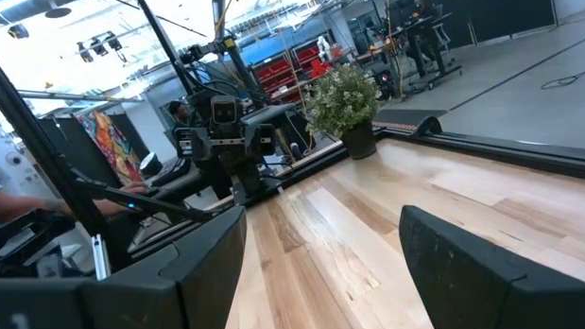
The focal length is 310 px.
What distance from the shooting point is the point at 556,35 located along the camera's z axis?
374.4 cm

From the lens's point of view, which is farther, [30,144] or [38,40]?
[38,40]

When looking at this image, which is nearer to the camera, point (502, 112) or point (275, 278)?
point (275, 278)

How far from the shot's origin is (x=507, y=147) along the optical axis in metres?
0.45

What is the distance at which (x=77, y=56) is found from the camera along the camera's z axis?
12.422ft

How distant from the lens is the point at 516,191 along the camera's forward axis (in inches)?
14.57

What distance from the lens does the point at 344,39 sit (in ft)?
13.38

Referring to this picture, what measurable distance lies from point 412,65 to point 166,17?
3.11m

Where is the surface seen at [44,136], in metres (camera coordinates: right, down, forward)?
(-0.485, -0.054, 0.592)

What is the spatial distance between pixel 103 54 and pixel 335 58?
9.779 feet

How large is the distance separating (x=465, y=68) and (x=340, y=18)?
1811mm

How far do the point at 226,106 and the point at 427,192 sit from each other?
1.278 ft

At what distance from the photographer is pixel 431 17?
3800 mm

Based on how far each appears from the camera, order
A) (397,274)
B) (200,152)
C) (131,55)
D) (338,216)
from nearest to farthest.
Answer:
(397,274) < (338,216) < (200,152) < (131,55)

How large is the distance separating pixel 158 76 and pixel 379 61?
9.698 ft

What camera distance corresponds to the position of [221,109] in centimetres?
59.2

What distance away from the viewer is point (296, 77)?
3942 millimetres

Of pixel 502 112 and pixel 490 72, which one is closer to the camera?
pixel 502 112

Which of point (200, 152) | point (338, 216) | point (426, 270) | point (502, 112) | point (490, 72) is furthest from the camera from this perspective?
point (490, 72)

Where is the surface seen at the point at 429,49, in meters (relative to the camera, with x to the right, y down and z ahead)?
(1.774, -1.487, 3.951)

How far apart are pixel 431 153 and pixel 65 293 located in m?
0.60

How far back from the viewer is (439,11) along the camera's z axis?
3.81 metres

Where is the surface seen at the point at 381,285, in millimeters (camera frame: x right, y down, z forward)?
(94, 127, 321)
